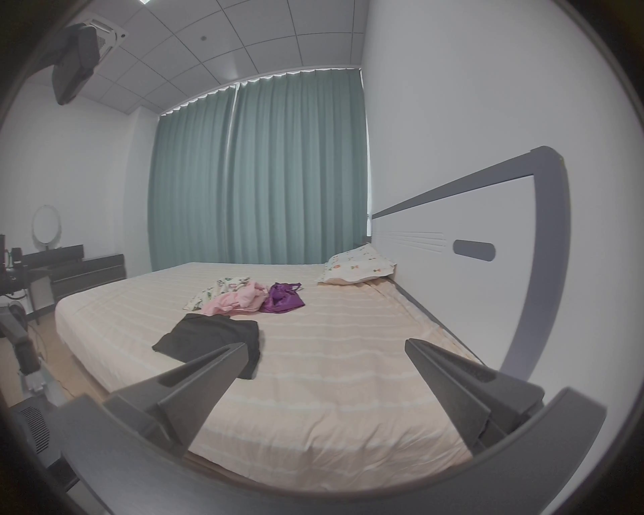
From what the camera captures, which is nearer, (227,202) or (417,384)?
(417,384)

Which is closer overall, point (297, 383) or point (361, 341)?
point (297, 383)

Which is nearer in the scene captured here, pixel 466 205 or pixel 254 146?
pixel 466 205

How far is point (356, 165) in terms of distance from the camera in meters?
1.793

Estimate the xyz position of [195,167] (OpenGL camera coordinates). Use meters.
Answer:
(-1.712, 1.237, -1.884)

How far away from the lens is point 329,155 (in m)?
1.789

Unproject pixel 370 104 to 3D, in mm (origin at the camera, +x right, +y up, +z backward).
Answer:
(514, 1621, -1421)

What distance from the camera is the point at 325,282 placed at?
970mm

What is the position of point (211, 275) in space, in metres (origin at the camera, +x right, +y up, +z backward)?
(-0.834, -0.128, -1.190)

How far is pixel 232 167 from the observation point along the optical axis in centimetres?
187.0

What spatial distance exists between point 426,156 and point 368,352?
0.708 metres

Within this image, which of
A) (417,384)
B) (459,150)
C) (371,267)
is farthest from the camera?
(371,267)

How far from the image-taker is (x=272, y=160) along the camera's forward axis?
1.833 meters

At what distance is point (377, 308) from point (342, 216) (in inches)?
55.63

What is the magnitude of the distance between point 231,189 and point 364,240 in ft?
5.616

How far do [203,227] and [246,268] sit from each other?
1152 millimetres

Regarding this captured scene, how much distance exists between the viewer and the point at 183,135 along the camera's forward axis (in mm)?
1815

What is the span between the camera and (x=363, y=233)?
76.09 inches

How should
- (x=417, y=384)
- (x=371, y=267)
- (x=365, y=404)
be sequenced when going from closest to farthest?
1. (x=365, y=404)
2. (x=417, y=384)
3. (x=371, y=267)

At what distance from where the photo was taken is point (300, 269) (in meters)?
1.439

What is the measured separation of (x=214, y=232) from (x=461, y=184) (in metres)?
2.382

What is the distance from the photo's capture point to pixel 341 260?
49.39 inches

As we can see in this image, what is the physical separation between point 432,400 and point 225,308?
2.197 ft
